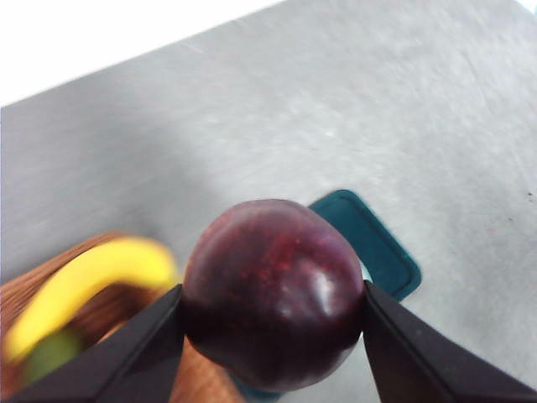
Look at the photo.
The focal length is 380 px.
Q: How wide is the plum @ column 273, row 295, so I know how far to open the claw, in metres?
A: approximately 0.053 metres
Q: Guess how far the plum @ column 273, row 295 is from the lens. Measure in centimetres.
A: approximately 9.8 centimetres
